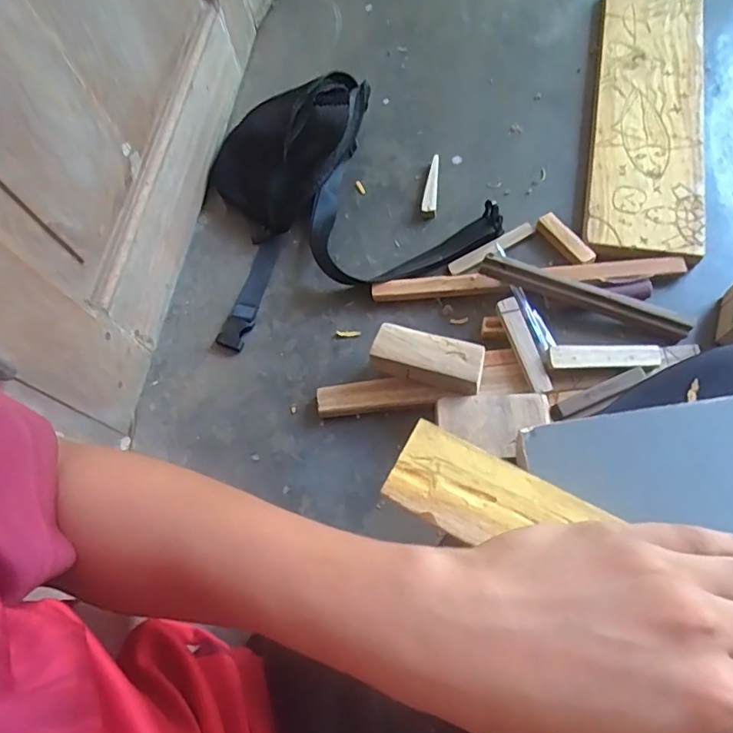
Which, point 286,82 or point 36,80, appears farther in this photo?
point 286,82

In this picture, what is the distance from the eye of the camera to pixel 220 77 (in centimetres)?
66.9

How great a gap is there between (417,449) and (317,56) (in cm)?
69.7

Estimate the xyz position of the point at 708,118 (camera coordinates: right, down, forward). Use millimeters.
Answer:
(418, -304, 657)

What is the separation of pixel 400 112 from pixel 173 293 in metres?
0.374

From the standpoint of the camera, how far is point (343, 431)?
52.4 cm

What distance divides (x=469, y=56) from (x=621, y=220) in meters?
0.341

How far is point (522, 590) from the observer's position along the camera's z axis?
0.196 m

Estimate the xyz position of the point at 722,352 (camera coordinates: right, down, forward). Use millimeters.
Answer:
(263, -10, 397)

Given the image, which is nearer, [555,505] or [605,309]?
[555,505]

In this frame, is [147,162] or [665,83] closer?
[147,162]

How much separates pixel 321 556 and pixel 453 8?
0.825m

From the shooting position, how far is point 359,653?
20.1 centimetres

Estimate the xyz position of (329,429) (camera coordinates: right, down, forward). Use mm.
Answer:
(-37, 63, 525)

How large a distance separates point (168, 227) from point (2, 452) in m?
0.382

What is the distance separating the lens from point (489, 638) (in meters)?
0.187

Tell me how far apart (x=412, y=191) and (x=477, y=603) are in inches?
20.65

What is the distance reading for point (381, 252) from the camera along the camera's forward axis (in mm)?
603

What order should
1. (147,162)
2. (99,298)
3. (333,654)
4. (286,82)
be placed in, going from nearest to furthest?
(333,654), (99,298), (147,162), (286,82)

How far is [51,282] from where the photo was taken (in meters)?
0.418

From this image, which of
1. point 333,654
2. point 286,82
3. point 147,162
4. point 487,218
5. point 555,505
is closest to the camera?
point 333,654

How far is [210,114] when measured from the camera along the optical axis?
64.6 centimetres

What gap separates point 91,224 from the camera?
46.7 centimetres
